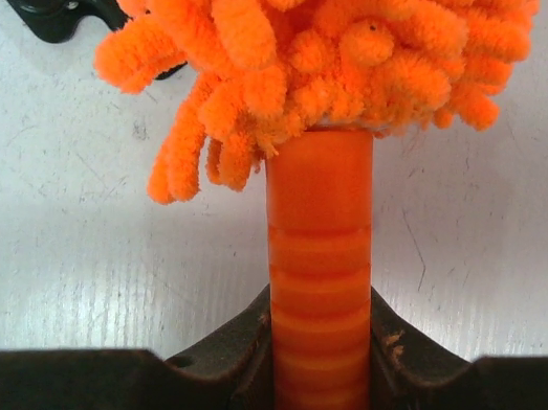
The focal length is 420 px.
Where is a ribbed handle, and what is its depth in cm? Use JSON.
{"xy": [320, 176], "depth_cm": 8.6}
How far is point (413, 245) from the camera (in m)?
0.18
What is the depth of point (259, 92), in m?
0.07
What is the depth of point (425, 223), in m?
0.18
